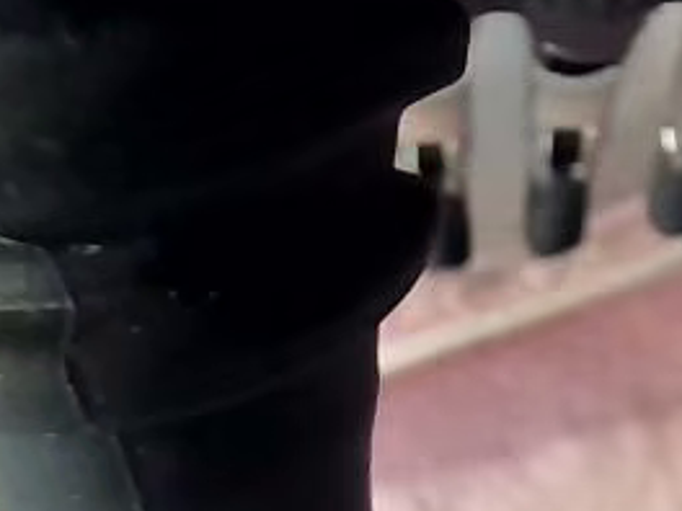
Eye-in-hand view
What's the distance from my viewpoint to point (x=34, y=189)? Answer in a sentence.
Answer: In this image, the depth of point (x=34, y=189) is roughly 50 millimetres.
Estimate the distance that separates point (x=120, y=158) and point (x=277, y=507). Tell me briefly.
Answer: Straight-line distance, point (x=120, y=158) to point (x=277, y=507): 29 millimetres.
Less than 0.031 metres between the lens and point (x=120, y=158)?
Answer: no
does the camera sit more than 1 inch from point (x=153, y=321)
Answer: yes
